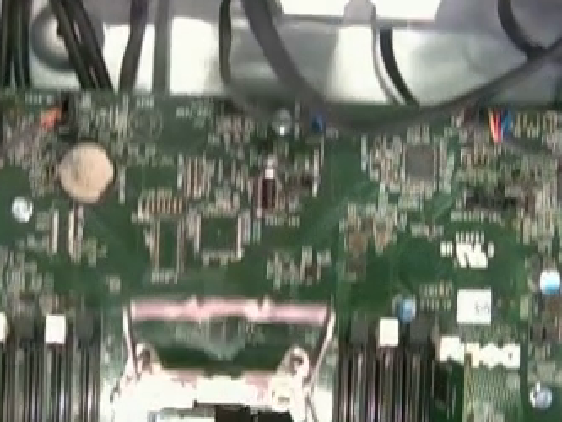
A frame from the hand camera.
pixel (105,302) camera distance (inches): 9.6
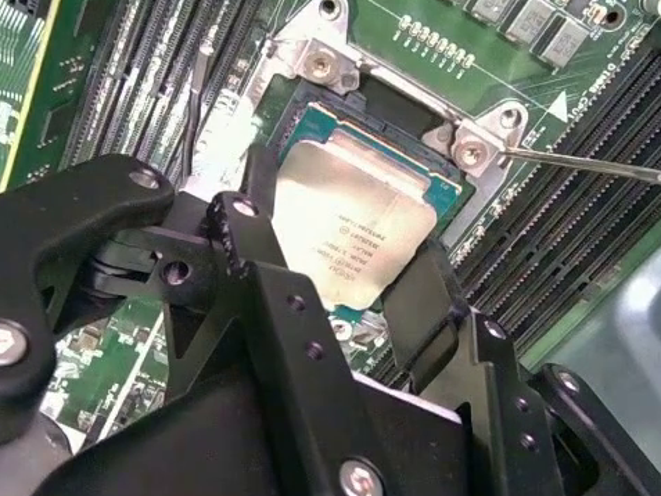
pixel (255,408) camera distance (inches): 2.9
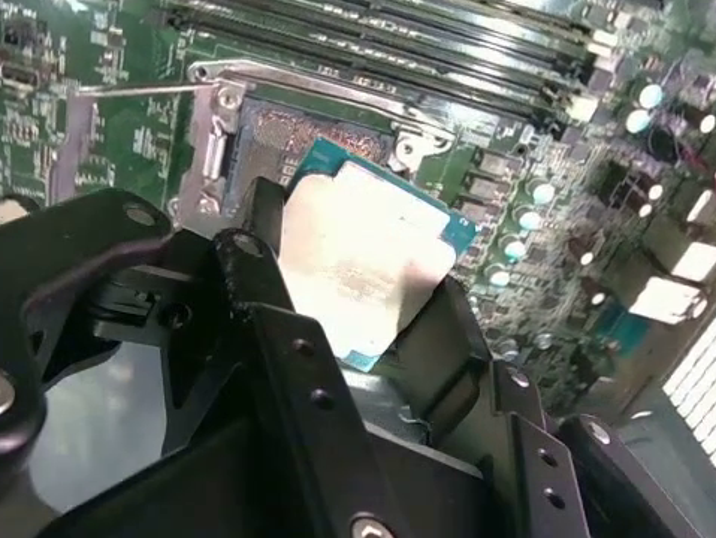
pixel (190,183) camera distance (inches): 9.2
